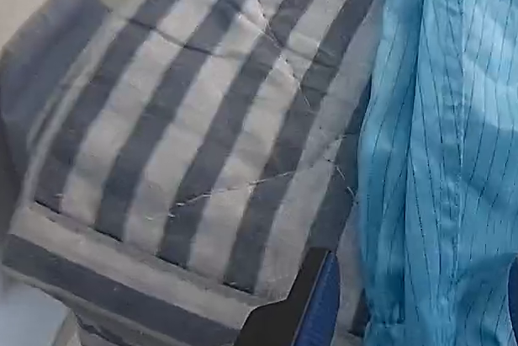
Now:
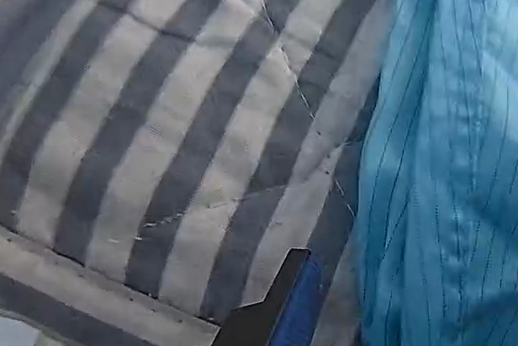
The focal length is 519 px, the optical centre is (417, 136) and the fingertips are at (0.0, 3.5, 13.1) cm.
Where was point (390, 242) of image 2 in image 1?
[387, 211]
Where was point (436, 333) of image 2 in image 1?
[434, 283]
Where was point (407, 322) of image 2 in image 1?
[409, 275]
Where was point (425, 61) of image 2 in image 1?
[413, 62]
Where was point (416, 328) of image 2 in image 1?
[417, 279]
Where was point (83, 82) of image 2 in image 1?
[119, 85]
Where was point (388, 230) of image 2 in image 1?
[384, 201]
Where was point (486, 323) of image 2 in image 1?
[476, 280]
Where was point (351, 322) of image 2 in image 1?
[356, 285]
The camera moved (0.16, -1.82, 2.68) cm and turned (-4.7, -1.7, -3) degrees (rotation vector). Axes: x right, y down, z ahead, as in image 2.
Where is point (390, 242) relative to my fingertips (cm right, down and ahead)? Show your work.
In image 1: (387, 211)
Lens distortion: small
With the camera's turn undone = (387, 211) rotated by (4.7, 1.7, 3) degrees = (400, 167)
Disparity in y = 167 - 242 = -75 px
Pixels from centre = 167 - 136 = 31 px
Depth = (focal length · move down - pixels from centre · move ahead) / disparity = (519 · (-1.82) - 31 · 2.68) / (-75) = (-944.58 - 83.08) / (-75) = -1027.66 / (-75) = 13.7 cm
Right of the camera = (x - centre x) · depth / focal length = (390 - 417) · 13.7 / 519 = -0.7 cm
Down from the camera = (y - centre y) · depth / focal length = (242 - 136) · 13.7 / 519 = 2.8 cm
From the fingertips = (right, down, depth) - fingertips = (-0.7, 2.8, 13.7) - (0.0, 3.5, 13.1) = (-0.7, -0.7, 0.6) cm
Between the fingers? maybe
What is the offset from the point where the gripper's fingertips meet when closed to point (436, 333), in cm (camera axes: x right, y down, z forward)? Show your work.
In image 1: (434, 283)
Lens distortion: small
With the camera's turn undone = (434, 283) rotated by (4.7, 1.7, 3) degrees = (442, 239)
Disparity in y = 239 - 333 = -94 px
Pixels from centre = 239 - 136 = 103 px
Depth = (focal length · move down - pixels from centre · move ahead) / disparity = (519 · (-1.82) - 103 · 2.68) / (-94) = (-944.58 - 276.04) / (-94) = -1220.62 / (-94) = 13.0 cm
Right of the camera ≈ 0.5 cm
Down from the camera ≈ 5.2 cm
From the fingertips = (right, down, depth) - fingertips = (0.5, 5.2, 13.0) - (0.0, 3.5, 13.1) = (0.5, 1.7, -0.1) cm
Between the fingers? maybe
